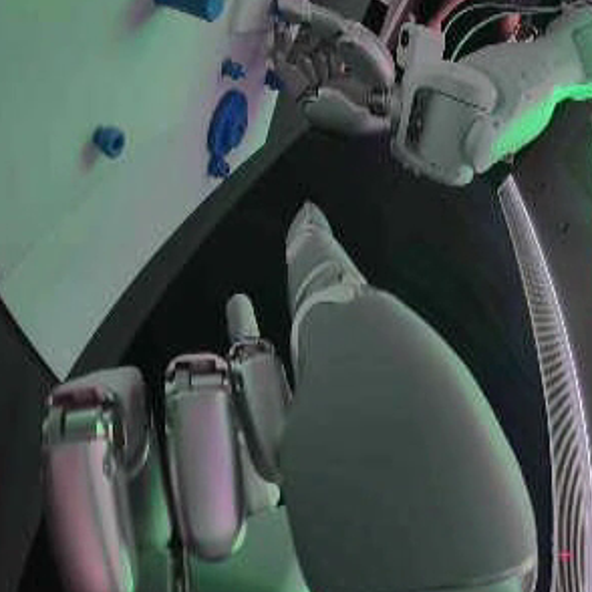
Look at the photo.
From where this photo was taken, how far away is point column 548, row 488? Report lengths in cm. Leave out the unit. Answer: 73.9
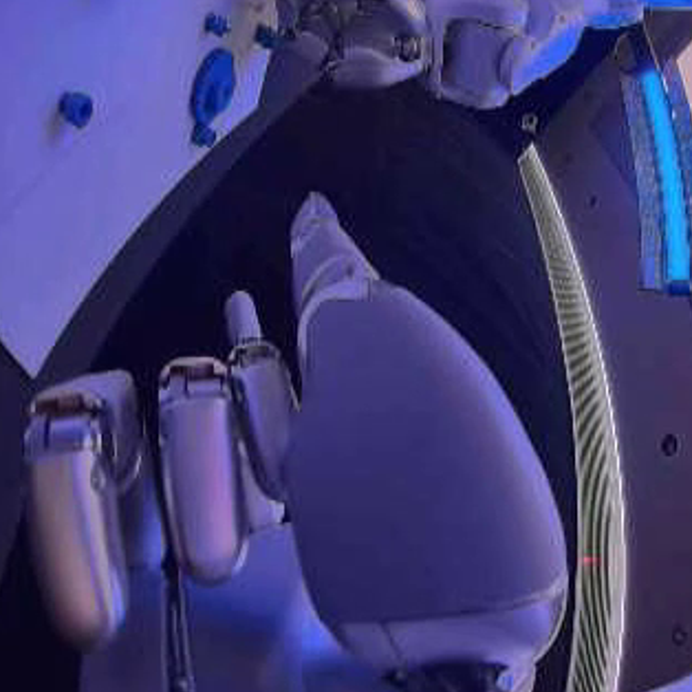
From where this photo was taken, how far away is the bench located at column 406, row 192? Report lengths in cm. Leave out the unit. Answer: 123.5
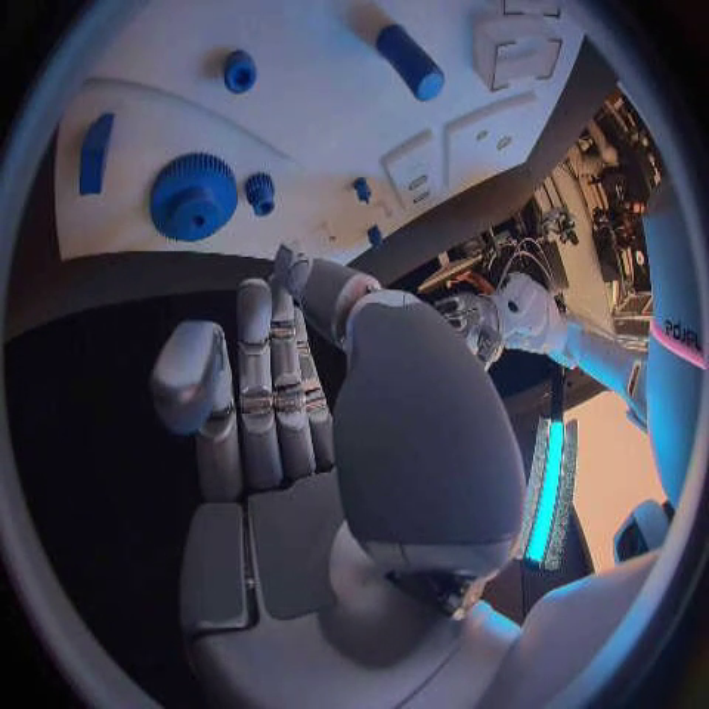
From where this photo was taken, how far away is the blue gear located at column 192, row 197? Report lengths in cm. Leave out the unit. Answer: 8.1
